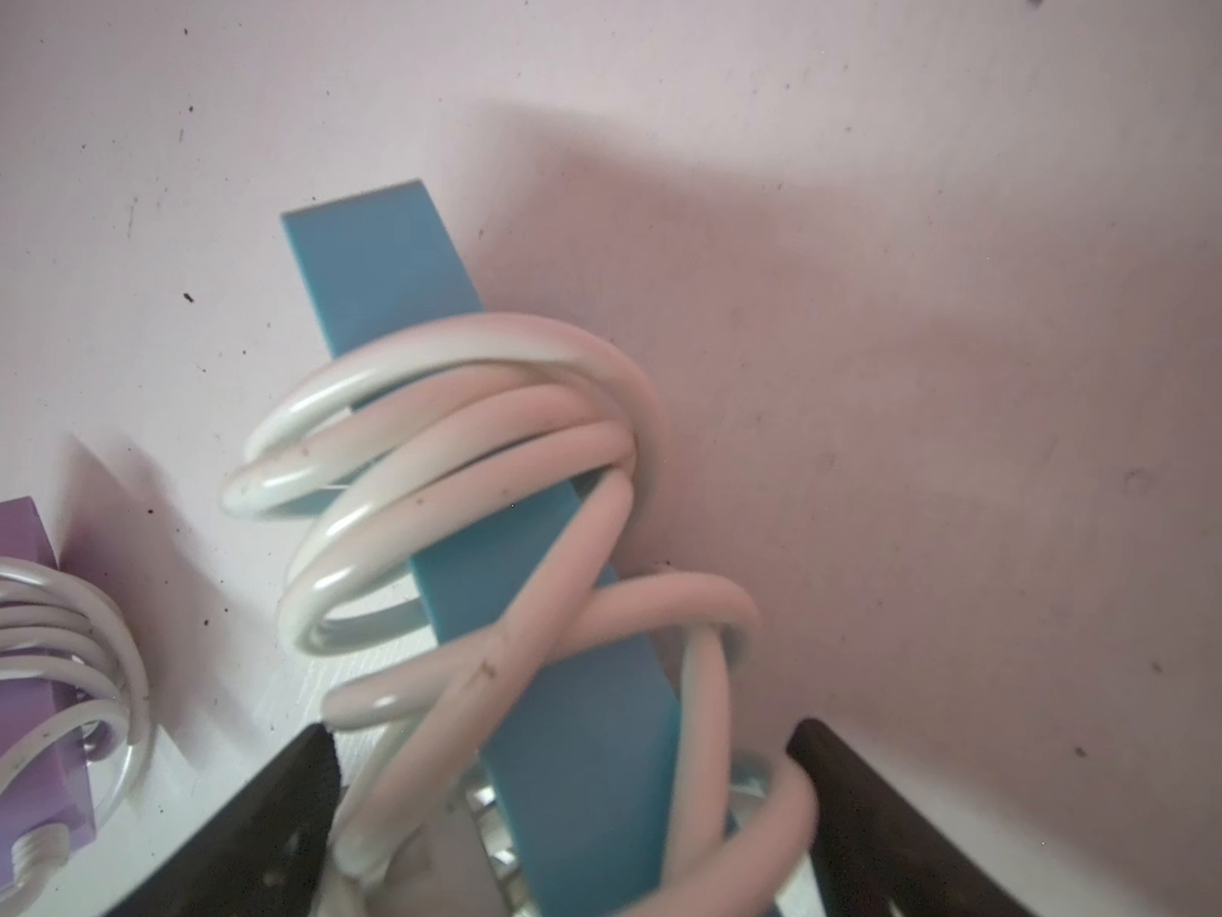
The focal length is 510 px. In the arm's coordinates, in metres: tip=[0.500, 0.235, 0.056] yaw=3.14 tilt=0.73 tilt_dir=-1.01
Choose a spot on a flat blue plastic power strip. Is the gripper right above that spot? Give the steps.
Flat blue plastic power strip: pixel (390, 263)
Where the gripper would land: (562, 752)
Error right in the image ≈ -0.029 m
Error up in the image ≈ 0.087 m
Image right, in the arm's axes = (cos(yaw), sin(yaw)) = (cos(3.14), sin(3.14)) = (-1.000, 0.002)
Image up, in the arm's axes = (-sin(yaw), cos(yaw)) = (-0.002, -1.000)
Move = error right × image right + error up × image up = -0.029 × (-1.000, 0.002) + 0.087 × (-0.002, -1.000) = (0.029, -0.087) m
New position = tip + move = (0.500, 0.235) + (0.029, -0.087) = (0.529, 0.148) m
Length of the move = √(0.029² + (-0.087)²) = 0.092 m
Lined up (within 0.02 m)? 0.092 ≥ 0.02, so no
